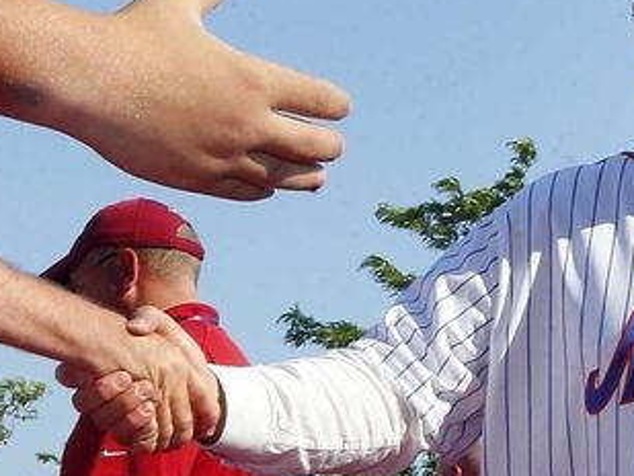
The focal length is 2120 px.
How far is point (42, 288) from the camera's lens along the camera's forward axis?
9.15 ft

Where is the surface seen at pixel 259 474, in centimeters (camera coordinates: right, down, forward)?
(-10, 40, 353)

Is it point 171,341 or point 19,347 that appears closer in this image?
point 19,347

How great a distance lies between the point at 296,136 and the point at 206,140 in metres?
0.09

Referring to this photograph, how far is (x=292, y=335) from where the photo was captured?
21340 millimetres

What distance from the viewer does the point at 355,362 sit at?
361 centimetres

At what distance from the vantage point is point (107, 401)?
10.2 ft

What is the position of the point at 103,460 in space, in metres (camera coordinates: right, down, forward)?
(-0.54, 0.57, 5.39)

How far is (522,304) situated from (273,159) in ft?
5.56

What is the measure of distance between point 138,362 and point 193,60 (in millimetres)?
1164

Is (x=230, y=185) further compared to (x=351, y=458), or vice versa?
(x=351, y=458)

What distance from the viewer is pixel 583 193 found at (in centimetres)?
373

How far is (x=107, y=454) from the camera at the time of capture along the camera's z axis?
212 inches

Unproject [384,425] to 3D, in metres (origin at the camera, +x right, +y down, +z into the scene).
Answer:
(0.11, 0.32, 3.55)

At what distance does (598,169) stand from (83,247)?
238 cm

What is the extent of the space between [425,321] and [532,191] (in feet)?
1.14

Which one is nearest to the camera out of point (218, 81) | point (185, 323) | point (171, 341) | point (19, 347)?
point (218, 81)

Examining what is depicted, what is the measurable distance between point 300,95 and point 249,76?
2.1 inches

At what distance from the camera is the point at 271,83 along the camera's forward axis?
79.5 inches

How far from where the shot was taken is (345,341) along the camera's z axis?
2085 centimetres

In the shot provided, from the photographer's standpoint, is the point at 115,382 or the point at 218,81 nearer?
the point at 218,81

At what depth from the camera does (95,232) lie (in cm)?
585

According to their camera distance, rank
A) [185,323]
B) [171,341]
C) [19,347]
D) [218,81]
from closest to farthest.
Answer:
[218,81] → [19,347] → [171,341] → [185,323]
